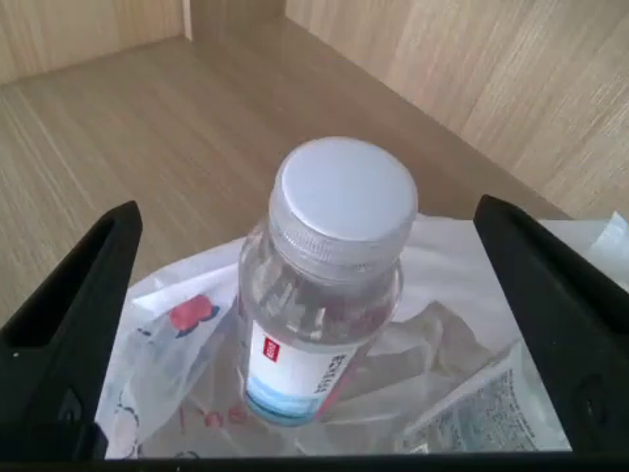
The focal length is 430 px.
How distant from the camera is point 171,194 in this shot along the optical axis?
0.320 m

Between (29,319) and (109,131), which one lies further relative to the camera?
(109,131)

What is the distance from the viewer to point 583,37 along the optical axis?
31.0cm

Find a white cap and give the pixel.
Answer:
(342, 190)

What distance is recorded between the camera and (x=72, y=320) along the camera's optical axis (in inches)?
2.88

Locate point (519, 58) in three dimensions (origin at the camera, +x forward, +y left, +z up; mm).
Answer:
(347, -159, 139)

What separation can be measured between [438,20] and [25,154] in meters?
0.370

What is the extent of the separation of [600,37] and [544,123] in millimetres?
69

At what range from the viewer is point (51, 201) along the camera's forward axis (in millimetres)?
301

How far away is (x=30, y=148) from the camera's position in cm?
32.6

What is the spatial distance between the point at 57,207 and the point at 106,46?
20.2 centimetres

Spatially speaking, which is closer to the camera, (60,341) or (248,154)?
(60,341)

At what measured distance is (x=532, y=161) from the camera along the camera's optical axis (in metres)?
0.374

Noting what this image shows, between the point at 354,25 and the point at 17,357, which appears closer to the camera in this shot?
the point at 17,357

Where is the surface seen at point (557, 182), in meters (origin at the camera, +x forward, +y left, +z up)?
(0.367, -0.197, 0.044)

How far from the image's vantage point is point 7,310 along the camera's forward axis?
0.822 feet

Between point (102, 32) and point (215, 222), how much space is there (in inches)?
9.78

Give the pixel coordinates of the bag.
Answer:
[169, 354]

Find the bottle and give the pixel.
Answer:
(320, 328)

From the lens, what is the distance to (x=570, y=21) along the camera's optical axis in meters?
0.311
